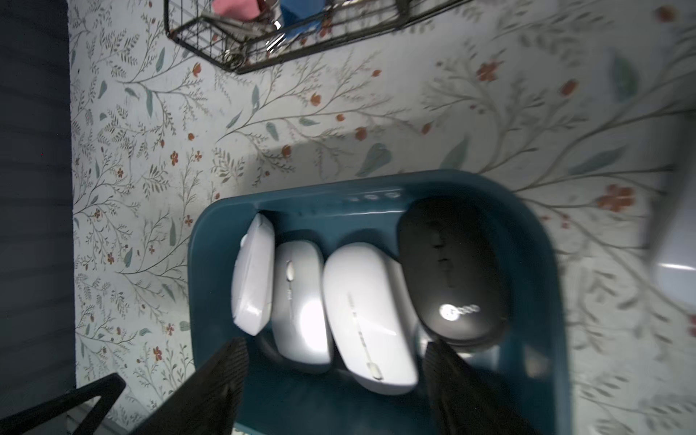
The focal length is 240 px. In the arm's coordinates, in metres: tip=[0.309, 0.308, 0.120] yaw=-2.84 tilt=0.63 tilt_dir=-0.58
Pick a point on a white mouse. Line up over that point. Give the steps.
White mouse: at (367, 317)
Spot straight below the gripper: (391, 290)
Error right in the picture: about -0.015 m
Error up in the picture: about -0.018 m
Picture right, in the arm's axes = (cos(yaw), sin(yaw)) = (cos(-2.84), sin(-2.84)) = (-0.955, -0.297)
Picture up, in the arm's axes = (-sin(yaw), cos(yaw)) = (0.297, -0.955)
Move = error right * picture right + error up * picture up = -0.015 * (-0.955, -0.297) + (-0.018) * (0.297, -0.955) = (0.009, 0.022) m
Target = tip + move = (0.309, 0.308) + (0.009, 0.022) = (0.318, 0.330) m
Distance to move = sqrt(0.009^2 + 0.022^2) = 0.024 m
Lined up to begin with (within 0.02 m)? 0.024 >= 0.02, so no
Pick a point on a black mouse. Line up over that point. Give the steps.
Black mouse: at (451, 275)
Spot straight below the gripper: (391, 290)
Error right in the picture: about 0.040 m
Error up in the picture: about 0.015 m
Picture right, in the arm's axes = (cos(yaw), sin(yaw)) = (cos(-2.84), sin(-2.84)) = (-0.955, -0.297)
Picture up, in the arm's axes = (-sin(yaw), cos(yaw)) = (0.297, -0.955)
Move = error right * picture right + error up * picture up = 0.040 * (-0.955, -0.297) + 0.015 * (0.297, -0.955) = (-0.034, -0.026) m
Target = tip + move = (0.309, 0.308) + (-0.034, -0.026) = (0.275, 0.282) m
Distance to move = sqrt((-0.034)^2 + (-0.026)^2) = 0.043 m
Lined up to begin with (within 0.02 m)? 0.043 >= 0.02, so no
